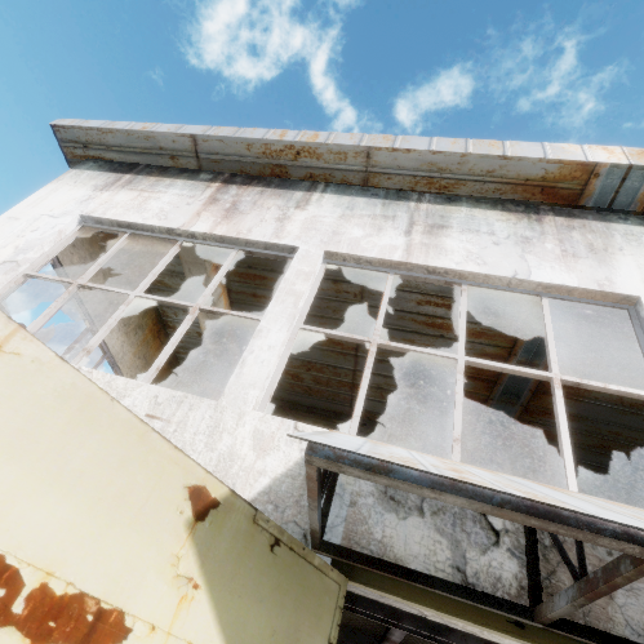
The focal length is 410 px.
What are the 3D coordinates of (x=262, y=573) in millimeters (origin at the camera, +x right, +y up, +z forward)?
(-341, -1411, 2328)

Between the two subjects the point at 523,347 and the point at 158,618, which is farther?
the point at 523,347

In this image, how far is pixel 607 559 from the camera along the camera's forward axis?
120 inches

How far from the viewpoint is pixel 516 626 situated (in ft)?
9.06

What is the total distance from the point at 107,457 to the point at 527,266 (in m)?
5.20

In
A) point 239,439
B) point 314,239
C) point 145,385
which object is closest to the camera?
point 239,439

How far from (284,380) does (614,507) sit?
9.59 meters

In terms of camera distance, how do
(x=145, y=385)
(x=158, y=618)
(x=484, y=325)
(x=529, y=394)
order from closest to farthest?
(x=158, y=618), (x=145, y=385), (x=484, y=325), (x=529, y=394)

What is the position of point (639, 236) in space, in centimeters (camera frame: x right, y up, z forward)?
(424, 115, 581)

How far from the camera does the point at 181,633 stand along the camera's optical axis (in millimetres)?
1883

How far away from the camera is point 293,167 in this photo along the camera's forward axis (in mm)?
7081

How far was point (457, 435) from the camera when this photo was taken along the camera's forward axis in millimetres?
3892

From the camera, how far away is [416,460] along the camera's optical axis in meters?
2.32

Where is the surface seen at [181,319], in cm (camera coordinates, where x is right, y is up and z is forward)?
(-381, 9, 1088)

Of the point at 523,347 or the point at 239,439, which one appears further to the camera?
the point at 523,347

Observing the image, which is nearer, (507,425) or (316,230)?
(316,230)

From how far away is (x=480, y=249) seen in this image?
5635 millimetres

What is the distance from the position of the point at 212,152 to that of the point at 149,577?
6942 millimetres

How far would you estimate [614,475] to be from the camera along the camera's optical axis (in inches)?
424

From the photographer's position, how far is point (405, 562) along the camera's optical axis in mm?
3018

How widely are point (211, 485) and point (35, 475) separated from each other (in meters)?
0.87

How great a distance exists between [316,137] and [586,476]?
1054 centimetres

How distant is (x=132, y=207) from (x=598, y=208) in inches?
285
